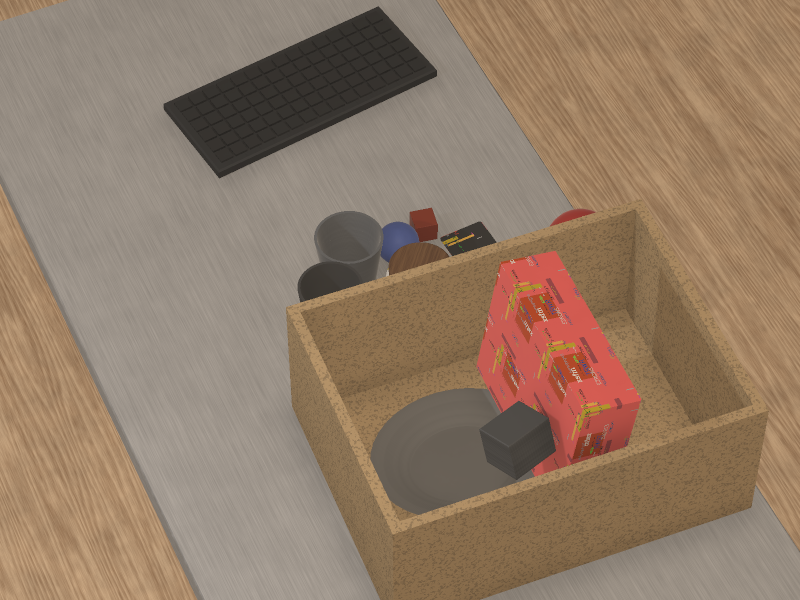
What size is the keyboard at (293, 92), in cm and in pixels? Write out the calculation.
Actual size: about 30.0 cm
Opposite edges: (190, 141), (408, 39)
Apparent size = sqrt((408 - 190)^2 + (141 - 39)^2) = 241 px
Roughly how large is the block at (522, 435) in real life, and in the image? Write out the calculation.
Actual size: about 7.6 cm
Opposite edges: (488, 461), (547, 418)
Apparent size = sqrt((547 - 488)^2 + (461 - 418)^2) = 73 px
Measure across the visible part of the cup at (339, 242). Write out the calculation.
Actual size: about 7.5 cm
Opposite edges: (314, 238), (380, 250)
Apparent size = sqrt((380 - 314)^2 + (250 - 238)^2) = 67 px
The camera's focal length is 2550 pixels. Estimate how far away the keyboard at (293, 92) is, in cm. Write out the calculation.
Depth = focal length * actual size / apparent size = 2550 * 30.0 / 241 = 317.4 cm
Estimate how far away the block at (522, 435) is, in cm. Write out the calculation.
Depth = focal length * actual size / apparent size = 2550 * 7.6 / 73 = 265.5 cm
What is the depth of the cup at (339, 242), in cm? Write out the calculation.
Depth = focal length * actual size / apparent size = 2550 * 7.5 / 67 = 285.4 cm
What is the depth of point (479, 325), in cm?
274.2
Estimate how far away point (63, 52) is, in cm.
308.0
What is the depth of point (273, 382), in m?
2.763
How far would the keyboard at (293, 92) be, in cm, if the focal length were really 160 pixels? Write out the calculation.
Depth = focal length * actual size / apparent size = 160 * 30.0 / 241 = 19.9 cm
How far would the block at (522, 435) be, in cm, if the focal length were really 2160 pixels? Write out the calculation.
Depth = focal length * actual size / apparent size = 2160 * 7.6 / 73 = 224.9 cm
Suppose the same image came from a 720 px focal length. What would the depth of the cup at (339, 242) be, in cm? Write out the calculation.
Depth = focal length * actual size / apparent size = 720 * 7.5 / 67 = 80.6 cm
